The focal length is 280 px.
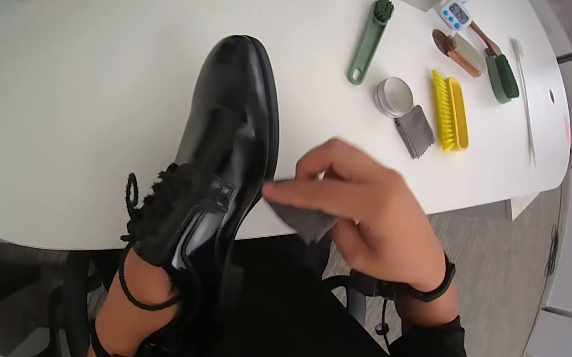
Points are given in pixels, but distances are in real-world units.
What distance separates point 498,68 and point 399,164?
40.8 cm

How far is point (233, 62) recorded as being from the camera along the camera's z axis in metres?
0.209

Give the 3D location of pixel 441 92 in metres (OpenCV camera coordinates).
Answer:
(0.262, -0.148, 0.402)

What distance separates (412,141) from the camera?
388mm

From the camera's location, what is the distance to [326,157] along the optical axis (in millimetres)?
194

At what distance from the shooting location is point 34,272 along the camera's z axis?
69.6cm

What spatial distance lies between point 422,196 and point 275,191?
293mm

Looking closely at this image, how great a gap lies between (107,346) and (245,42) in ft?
0.970

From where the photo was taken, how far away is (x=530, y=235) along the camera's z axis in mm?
1666

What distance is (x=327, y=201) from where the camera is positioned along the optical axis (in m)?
0.181

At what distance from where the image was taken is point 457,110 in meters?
0.412

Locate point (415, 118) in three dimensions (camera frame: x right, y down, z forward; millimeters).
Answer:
(199, -94, 389)

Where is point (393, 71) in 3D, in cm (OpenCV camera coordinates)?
(16.7, -16.6, 38.6)

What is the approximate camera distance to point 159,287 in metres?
0.189

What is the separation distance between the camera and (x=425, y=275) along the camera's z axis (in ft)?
0.656

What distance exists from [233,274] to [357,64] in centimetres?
31.9

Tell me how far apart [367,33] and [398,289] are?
355mm

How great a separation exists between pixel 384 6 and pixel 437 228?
121.6 centimetres
